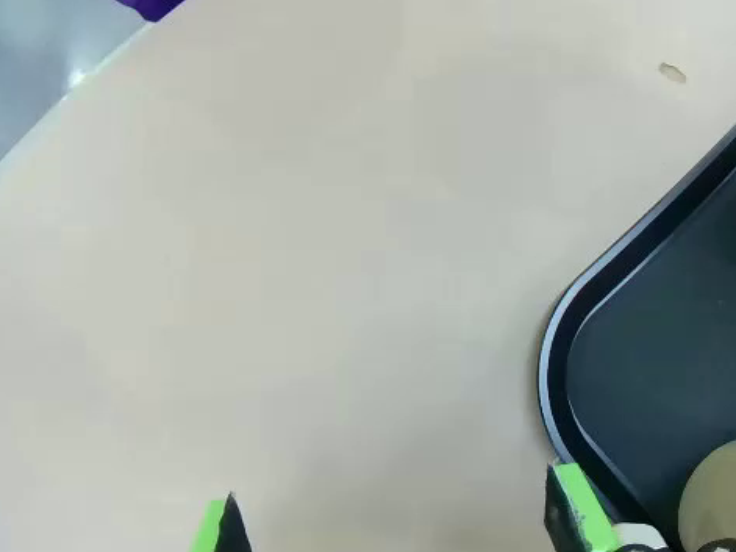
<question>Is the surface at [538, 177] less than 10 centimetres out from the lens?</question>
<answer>No</answer>
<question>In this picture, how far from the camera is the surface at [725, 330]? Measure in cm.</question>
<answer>Approx. 21.6 centimetres</answer>
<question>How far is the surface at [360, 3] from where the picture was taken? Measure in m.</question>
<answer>Approx. 0.280 metres</answer>
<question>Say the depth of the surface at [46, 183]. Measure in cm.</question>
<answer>Approx. 28.6 centimetres</answer>
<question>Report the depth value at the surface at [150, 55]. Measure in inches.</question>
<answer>Approx. 11.6 inches</answer>
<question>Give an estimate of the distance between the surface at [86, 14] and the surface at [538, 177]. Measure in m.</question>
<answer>Approx. 1.650 metres</answer>
